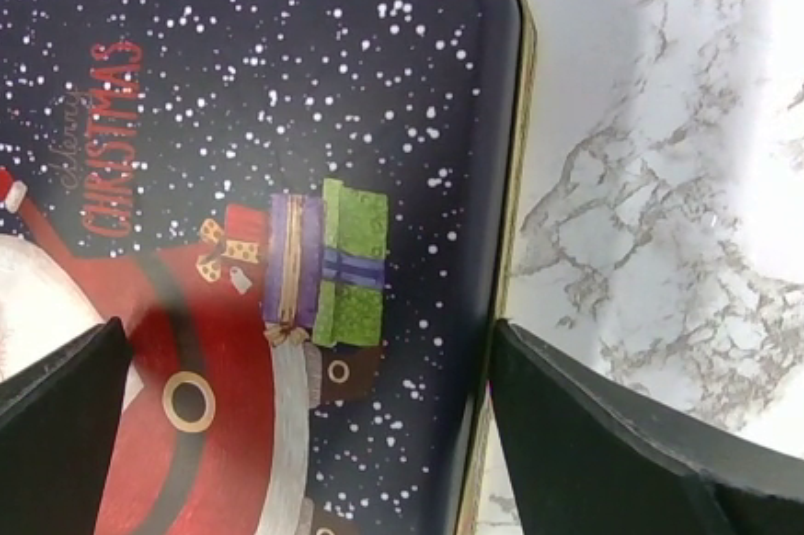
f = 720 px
Q1. How far is the jammed lid at [188, 131] beyond where the jaws currently end, along the gripper axis, in centimeters? No need to be exact.
A1. 3 centimeters

Q2. Relative to the gripper, how far over to the left or right is the jammed lid at [188, 131], in centimeters? No need to be exact.
A2. 2 centimeters left

